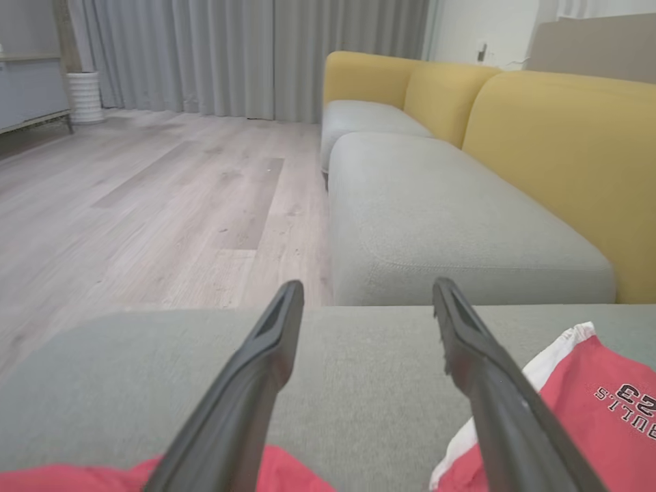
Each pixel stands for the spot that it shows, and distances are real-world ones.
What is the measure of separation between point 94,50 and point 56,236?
2858 mm

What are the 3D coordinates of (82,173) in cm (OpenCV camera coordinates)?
(-125.1, -36.8, 182.9)

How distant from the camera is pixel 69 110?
243.9 cm

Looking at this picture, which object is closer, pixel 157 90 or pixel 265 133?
pixel 265 133

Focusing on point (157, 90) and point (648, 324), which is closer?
point (648, 324)

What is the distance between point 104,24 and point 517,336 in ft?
13.404

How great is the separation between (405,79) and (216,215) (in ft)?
6.195

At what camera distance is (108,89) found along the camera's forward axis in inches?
133.19

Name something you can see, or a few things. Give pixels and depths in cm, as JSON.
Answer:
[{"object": "wooden floor", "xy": [100, 206], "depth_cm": 149.9}, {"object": "yellow backrest", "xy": [646, 170], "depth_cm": 61.8}]

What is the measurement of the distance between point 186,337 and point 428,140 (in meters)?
1.349

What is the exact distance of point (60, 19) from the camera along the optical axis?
2.569 meters

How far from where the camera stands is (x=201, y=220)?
143.3cm

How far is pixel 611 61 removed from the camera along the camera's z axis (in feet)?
3.468

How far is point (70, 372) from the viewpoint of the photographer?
33.0 centimetres

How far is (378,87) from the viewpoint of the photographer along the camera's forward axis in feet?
8.539

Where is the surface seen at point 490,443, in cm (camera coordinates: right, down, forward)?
(3.1, 3.8, 5.9)

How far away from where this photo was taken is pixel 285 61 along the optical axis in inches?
130.63

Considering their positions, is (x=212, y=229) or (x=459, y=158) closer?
(x=459, y=158)
